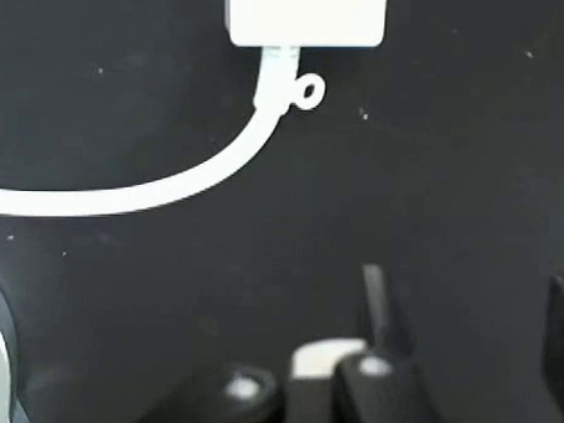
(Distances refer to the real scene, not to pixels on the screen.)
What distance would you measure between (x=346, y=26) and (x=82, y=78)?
0.099m

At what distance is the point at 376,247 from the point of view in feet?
1.218

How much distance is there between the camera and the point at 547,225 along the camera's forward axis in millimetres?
374

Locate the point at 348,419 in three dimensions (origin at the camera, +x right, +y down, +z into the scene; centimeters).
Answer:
(0.9, 2.7, 11.6)

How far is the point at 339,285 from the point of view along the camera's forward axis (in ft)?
1.239

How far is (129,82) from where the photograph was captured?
0.330m

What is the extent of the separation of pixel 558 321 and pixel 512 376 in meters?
0.258

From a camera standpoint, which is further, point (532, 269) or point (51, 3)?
point (532, 269)

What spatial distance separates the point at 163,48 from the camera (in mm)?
326

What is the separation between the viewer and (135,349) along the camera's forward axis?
0.382 metres

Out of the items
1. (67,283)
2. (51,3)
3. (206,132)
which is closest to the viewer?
(51,3)

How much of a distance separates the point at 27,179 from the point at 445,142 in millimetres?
159

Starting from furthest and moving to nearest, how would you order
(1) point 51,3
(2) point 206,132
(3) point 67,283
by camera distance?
(3) point 67,283, (2) point 206,132, (1) point 51,3

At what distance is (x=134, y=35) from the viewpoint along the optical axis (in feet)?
1.058

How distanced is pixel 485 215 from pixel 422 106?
5.7 centimetres

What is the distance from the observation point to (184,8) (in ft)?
1.047

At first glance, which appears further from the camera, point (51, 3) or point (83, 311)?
point (83, 311)

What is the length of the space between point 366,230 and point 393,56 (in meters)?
0.072

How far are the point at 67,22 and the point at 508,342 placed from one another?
229 mm

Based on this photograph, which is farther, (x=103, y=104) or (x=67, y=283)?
(x=67, y=283)

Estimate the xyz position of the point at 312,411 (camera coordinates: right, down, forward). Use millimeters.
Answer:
(4, 28, 126)

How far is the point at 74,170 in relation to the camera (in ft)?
1.127

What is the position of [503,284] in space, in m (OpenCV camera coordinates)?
(0.095, 0.031, 0.386)
